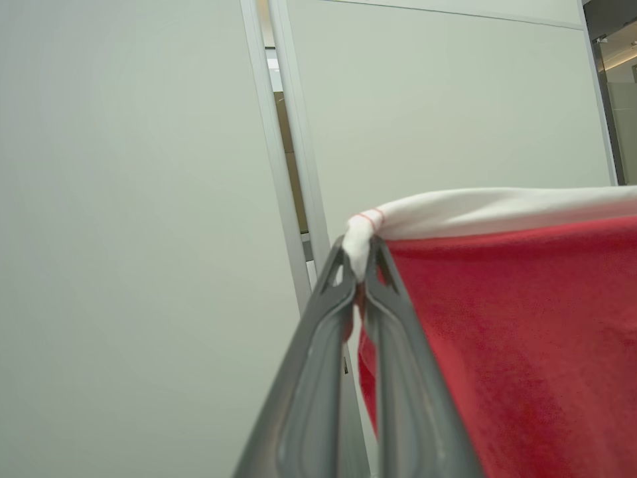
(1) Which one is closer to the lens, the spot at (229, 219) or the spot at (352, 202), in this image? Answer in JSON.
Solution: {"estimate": "spot at (229, 219)"}
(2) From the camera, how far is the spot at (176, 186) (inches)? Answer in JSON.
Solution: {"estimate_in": 24.0}
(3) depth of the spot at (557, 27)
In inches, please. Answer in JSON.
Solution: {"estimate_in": 34.7}
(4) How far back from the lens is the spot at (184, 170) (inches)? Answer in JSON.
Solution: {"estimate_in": 24.4}
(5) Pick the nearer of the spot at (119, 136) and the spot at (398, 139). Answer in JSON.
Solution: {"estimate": "spot at (119, 136)"}
